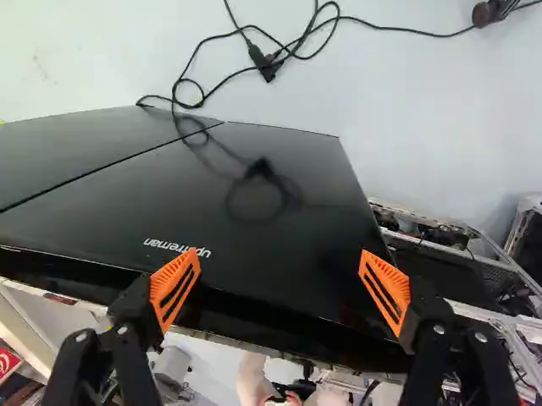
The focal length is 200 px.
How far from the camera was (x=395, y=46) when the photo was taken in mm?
654

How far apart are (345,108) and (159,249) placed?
31.63 inches

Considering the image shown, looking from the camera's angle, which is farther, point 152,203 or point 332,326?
point 152,203

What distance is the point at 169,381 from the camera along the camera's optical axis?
6.738 ft

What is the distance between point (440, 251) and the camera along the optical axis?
648 mm

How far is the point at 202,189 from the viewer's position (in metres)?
0.318

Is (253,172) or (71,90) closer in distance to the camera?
(253,172)

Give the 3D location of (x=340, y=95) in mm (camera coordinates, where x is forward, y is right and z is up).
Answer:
(748, 230, 436)

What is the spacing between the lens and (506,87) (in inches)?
25.84

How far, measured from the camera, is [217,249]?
0.700ft

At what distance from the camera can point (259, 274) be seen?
195mm

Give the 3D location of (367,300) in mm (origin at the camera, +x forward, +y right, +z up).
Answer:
(187, 83, -82)

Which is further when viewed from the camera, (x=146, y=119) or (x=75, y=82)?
(x=75, y=82)

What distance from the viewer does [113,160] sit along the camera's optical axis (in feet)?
1.224

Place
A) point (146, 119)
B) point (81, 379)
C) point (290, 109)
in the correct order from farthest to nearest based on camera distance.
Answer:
point (290, 109) > point (146, 119) > point (81, 379)

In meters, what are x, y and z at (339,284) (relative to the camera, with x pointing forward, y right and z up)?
(0.198, 0.059, -0.071)

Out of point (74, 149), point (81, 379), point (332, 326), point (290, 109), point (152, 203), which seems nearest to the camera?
point (81, 379)

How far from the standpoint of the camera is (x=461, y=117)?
723 millimetres

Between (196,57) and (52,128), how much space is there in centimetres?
53.0

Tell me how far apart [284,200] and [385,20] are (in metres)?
0.742

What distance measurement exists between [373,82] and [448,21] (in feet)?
0.861

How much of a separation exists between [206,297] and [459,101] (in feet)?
3.267

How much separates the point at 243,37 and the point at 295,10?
19.1 centimetres
